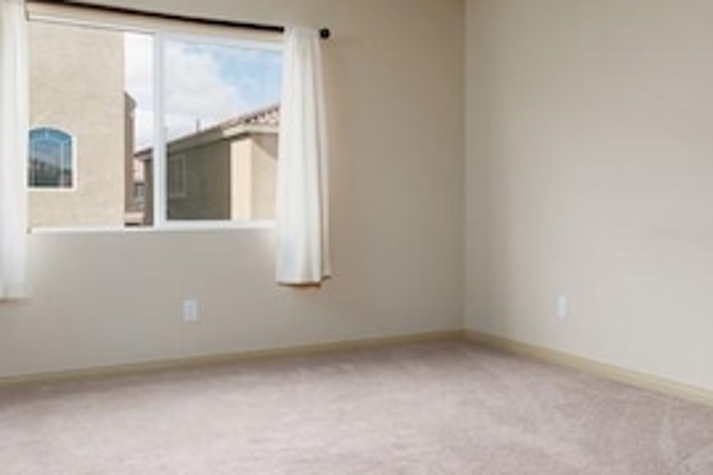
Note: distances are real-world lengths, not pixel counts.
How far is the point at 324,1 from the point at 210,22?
754 mm

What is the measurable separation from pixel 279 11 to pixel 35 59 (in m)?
1.38

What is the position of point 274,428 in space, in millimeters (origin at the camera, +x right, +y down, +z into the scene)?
(-336, 810, 3397)

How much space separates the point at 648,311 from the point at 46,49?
11.4 feet

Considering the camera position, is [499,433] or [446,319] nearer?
[499,433]

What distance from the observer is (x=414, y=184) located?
5.19 m

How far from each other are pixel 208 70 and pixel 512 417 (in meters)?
2.73

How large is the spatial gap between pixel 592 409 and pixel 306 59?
8.49ft

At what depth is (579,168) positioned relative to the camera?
4.33m

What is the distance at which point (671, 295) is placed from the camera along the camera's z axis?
3.75 m

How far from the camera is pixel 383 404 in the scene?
12.3ft

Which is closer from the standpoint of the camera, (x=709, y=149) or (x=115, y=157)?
(x=709, y=149)

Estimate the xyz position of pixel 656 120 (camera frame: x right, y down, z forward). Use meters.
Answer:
(1.53, -0.59, 3.82)

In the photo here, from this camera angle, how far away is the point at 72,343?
14.2 ft

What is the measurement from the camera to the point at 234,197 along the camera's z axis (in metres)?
4.90

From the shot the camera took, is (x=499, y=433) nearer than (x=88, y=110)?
Yes

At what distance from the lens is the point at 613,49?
13.4 ft

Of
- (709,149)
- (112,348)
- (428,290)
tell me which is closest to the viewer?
(709,149)

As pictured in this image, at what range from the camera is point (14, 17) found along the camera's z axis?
4.01 m

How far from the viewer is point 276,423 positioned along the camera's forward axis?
347 cm

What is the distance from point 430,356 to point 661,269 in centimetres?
157

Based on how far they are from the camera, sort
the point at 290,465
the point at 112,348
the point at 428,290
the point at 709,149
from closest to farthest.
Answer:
the point at 290,465 < the point at 709,149 < the point at 112,348 < the point at 428,290

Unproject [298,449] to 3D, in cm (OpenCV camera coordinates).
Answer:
(-21, 83, 311)
